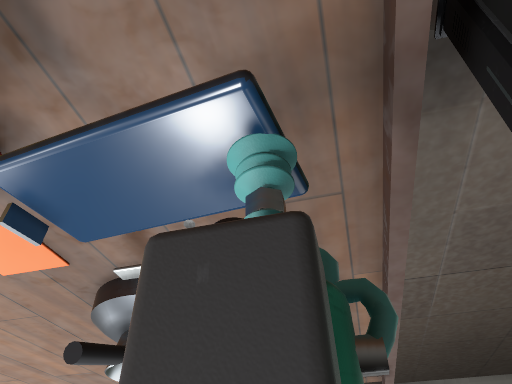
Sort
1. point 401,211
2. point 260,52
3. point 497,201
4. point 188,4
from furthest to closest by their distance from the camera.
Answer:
point 497,201 > point 401,211 > point 260,52 > point 188,4

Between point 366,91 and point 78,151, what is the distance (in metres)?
0.23

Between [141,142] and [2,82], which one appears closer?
[141,142]

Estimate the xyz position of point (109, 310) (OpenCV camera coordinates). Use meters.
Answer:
(-0.197, 0.159, 0.514)

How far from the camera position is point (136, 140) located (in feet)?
0.43

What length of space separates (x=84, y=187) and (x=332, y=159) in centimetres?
24.7

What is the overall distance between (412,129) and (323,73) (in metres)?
0.08

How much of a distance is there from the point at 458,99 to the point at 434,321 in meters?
2.10

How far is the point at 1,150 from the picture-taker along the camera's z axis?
33.8cm

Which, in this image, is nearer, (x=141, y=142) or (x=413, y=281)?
(x=141, y=142)

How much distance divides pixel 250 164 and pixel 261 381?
0.266ft

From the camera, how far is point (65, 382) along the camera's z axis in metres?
0.93

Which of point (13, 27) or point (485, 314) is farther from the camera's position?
point (485, 314)

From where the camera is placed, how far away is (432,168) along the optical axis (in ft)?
5.08

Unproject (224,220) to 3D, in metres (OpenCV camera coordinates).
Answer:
(-0.006, 0.005, 0.073)

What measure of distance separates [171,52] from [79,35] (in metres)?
0.06

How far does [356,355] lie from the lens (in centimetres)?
8.4

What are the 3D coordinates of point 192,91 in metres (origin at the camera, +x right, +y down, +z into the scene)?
(-0.019, -0.031, 0.117)

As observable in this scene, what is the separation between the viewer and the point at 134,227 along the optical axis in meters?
0.18

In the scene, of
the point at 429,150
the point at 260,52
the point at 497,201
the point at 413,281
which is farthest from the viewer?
the point at 413,281

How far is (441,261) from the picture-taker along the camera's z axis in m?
2.14

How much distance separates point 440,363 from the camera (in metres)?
3.67

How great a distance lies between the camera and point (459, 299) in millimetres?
2539
